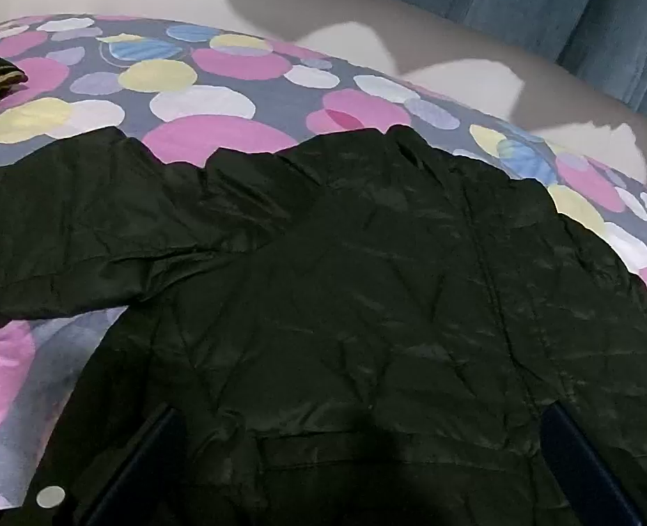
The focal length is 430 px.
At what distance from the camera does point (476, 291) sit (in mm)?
309

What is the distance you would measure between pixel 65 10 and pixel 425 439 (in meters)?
1.021

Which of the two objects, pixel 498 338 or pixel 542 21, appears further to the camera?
pixel 542 21

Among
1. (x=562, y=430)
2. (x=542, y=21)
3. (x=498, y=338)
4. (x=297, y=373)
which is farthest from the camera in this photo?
(x=542, y=21)

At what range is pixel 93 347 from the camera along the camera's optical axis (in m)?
0.201

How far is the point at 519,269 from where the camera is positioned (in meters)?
0.353

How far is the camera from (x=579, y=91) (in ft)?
2.401

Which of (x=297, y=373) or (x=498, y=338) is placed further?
(x=498, y=338)

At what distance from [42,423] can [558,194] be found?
24.37 inches

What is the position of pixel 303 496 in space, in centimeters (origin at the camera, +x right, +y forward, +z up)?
(-0.9, 14.5, -8.6)

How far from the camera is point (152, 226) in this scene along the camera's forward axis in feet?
0.783

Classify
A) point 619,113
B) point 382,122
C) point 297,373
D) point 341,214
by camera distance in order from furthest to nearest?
1. point 619,113
2. point 382,122
3. point 341,214
4. point 297,373

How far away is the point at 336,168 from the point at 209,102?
0.633 ft

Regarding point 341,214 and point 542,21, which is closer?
point 341,214

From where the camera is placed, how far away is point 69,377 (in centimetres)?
18.4

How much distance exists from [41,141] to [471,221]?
1.349 feet

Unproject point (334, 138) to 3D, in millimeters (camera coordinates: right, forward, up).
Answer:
(9, 394, 116)

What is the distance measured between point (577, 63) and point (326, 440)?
0.762 m

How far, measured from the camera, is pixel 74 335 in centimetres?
20.3

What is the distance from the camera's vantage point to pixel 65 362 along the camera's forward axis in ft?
0.621

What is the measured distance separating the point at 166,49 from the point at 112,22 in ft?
0.638

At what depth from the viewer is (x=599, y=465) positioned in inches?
2.76

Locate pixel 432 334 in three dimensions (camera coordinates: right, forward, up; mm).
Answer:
(66, 255, -44)
